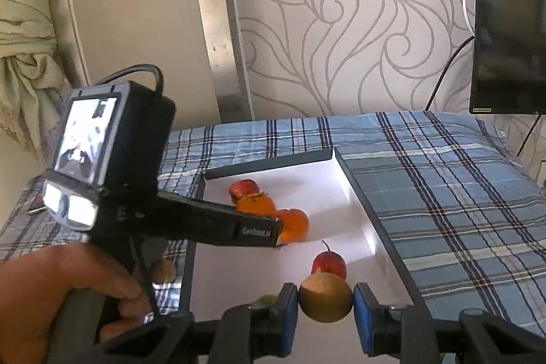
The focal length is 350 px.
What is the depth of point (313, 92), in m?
0.702
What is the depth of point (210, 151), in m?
0.538
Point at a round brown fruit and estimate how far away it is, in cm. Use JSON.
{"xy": [326, 299], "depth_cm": 13.1}
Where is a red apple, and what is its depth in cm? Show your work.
Pixel: (329, 261)
Edges: (315, 257), (344, 262)
Size in pixels = sqrt((344 - 315)**2 + (262 - 257)**2) = 29 px
True size ~ 2.5 cm
Depth = focal length * true size / size in pixels = 350 * 2.5 / 29 = 30.2 cm
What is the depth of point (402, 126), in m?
0.555
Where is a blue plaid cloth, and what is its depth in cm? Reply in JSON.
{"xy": [477, 236], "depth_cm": 34.3}
